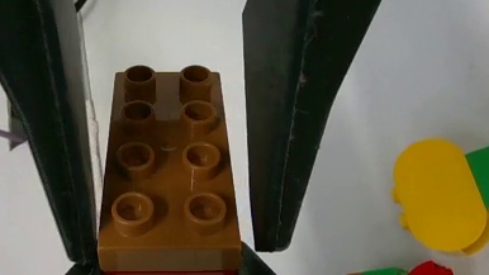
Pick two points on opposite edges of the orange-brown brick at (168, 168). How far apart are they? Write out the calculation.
Real span ≈ 3.1 cm
Edge pixels: (105, 168), (229, 168)
Span in pixels = 229 − 105 = 124 px
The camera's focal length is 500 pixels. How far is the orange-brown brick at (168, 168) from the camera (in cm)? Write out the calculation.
Distance = focal length × real span / span in pixels = 500 × 3.1 / 124 = 12.5 cm
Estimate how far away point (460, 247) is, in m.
0.255
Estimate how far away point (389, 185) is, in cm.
31.1
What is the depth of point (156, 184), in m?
0.120
